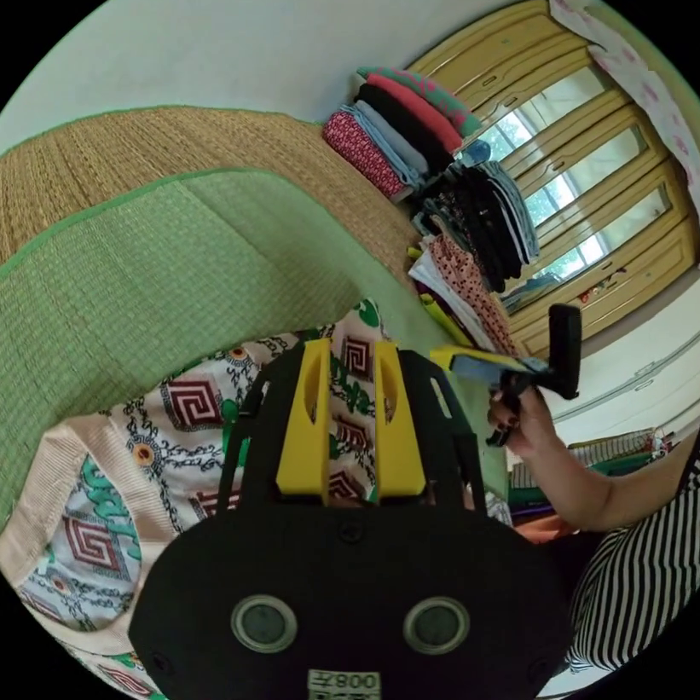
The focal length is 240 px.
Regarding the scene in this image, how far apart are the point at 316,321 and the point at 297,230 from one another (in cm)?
17.3

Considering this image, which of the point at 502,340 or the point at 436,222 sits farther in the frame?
the point at 436,222

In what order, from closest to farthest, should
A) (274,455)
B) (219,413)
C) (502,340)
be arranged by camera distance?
(274,455), (219,413), (502,340)

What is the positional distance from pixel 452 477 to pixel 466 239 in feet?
3.25

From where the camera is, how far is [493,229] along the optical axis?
76.5 centimetres

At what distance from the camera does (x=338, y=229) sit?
450 millimetres

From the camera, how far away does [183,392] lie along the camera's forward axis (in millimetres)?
161

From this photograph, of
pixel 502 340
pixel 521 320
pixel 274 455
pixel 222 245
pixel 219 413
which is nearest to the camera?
pixel 274 455

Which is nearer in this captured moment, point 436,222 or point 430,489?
point 430,489

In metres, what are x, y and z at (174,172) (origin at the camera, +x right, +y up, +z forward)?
(-0.265, 0.267, 0.241)

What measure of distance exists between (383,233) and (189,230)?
1.639 feet

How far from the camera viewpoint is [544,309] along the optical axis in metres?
1.32

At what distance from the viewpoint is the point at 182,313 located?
20.0cm

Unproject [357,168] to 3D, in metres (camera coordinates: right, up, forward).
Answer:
(0.028, 0.675, 0.744)

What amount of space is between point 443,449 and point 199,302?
0.25m

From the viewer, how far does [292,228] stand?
1.170ft

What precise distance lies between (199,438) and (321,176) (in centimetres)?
65.1

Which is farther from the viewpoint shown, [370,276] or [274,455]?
[370,276]

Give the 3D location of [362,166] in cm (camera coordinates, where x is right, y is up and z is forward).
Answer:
(4.6, 67.6, 73.5)

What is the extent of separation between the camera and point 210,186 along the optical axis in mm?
274

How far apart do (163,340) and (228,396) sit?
8.4cm

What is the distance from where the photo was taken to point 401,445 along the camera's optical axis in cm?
7.3

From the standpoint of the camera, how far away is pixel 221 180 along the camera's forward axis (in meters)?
0.29
